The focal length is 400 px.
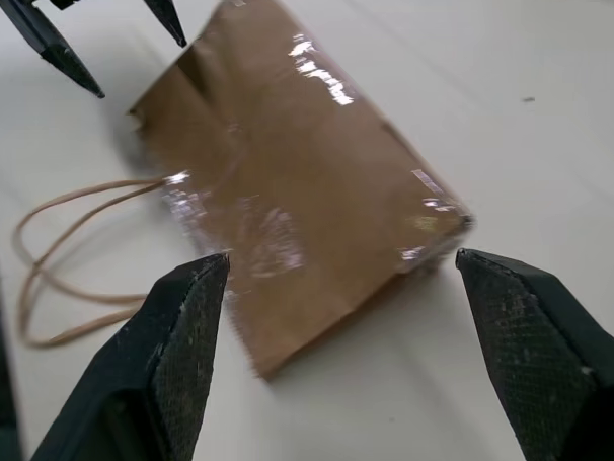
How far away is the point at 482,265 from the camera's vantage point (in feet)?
0.297

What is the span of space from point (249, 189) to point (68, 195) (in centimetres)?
14.1

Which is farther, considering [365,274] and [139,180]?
[139,180]

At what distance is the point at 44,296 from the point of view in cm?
22.3

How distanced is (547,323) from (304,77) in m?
0.158

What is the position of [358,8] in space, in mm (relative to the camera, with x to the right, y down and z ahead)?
(52, -226, 404)

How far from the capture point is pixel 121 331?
6.5 centimetres

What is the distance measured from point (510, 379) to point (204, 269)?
66 mm

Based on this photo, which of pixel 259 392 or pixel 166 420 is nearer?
pixel 166 420

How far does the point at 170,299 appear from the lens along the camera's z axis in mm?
72

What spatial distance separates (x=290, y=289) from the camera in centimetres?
17.3

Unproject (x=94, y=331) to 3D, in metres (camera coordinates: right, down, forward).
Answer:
(-0.114, 0.054, 0.212)

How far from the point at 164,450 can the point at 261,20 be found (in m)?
0.215

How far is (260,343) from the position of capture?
0.173 meters

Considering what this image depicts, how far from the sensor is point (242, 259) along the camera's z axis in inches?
7.59

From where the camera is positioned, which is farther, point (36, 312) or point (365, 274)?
point (36, 312)

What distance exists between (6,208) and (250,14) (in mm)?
198

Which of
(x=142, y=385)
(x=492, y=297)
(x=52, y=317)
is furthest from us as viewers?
(x=52, y=317)

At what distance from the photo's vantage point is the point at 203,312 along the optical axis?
81mm

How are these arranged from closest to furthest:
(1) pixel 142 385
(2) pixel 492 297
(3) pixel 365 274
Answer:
1. (1) pixel 142 385
2. (2) pixel 492 297
3. (3) pixel 365 274

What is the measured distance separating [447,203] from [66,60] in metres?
0.198

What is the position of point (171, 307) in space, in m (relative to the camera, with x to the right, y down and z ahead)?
(-0.024, 0.014, 0.070)

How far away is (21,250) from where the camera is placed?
9.35 inches
